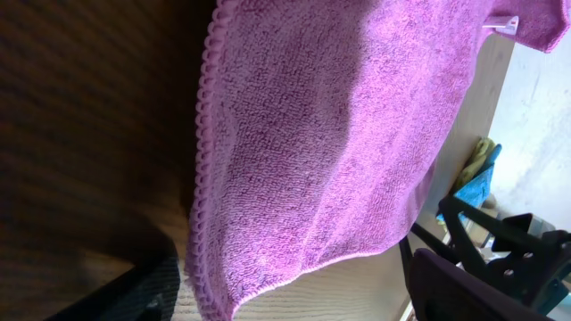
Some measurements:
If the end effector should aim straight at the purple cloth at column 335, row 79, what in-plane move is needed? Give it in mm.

21 millimeters to the right / 50 millimeters up.

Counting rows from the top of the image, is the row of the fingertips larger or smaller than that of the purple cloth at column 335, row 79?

Larger.

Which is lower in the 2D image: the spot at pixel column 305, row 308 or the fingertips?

The spot at pixel column 305, row 308.

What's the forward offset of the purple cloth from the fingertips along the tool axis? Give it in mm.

Approx. 53 millimeters.

